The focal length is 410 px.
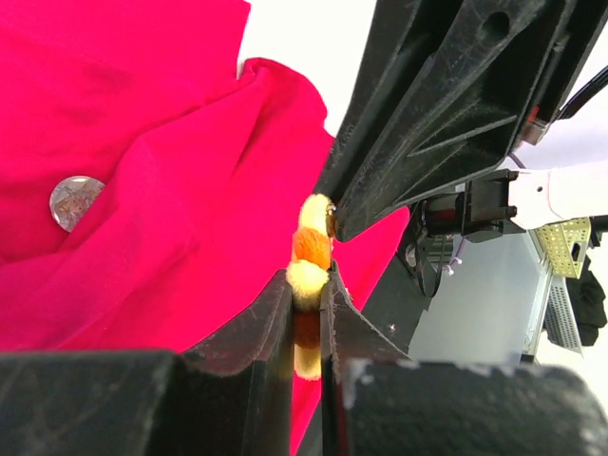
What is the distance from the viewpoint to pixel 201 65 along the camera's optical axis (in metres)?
0.377

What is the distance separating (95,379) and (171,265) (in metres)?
0.321

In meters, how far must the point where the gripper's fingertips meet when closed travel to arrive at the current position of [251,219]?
0.260

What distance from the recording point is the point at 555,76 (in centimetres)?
15.1

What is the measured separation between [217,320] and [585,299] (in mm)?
1358

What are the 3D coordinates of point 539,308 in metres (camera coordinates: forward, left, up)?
(0.942, -0.559, -0.191)

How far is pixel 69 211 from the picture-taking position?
29.7 cm

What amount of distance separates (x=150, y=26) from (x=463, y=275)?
0.587 meters

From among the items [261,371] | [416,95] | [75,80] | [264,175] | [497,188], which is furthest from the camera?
[497,188]

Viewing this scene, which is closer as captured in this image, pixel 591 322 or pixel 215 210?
pixel 215 210

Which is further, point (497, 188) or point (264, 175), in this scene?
point (497, 188)

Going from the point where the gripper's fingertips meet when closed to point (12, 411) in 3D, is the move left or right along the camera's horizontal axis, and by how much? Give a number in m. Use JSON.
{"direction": "left", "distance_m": 0.024}

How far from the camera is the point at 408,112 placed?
0.424 ft

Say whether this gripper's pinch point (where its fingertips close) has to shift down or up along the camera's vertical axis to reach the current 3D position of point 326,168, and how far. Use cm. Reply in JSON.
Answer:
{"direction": "up", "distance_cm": 3.9}

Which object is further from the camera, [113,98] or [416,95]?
[113,98]

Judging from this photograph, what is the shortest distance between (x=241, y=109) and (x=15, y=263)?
222 millimetres

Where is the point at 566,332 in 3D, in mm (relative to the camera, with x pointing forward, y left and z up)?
(1176, -785, -313)

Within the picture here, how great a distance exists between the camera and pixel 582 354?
1.204 meters

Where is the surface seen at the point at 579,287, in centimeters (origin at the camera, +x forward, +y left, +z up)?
(125.3, -87.6, -18.9)

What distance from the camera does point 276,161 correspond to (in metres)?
0.420

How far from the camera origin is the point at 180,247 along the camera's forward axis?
0.300m

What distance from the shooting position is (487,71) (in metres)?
0.146

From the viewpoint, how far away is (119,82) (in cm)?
32.9

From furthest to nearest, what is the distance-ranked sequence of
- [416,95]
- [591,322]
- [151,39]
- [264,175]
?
[591,322] > [264,175] > [151,39] > [416,95]

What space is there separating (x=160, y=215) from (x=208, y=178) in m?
0.074

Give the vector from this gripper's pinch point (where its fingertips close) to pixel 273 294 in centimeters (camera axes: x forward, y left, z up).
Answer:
(-3.3, 1.1, 0.0)

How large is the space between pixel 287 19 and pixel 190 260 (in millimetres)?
290
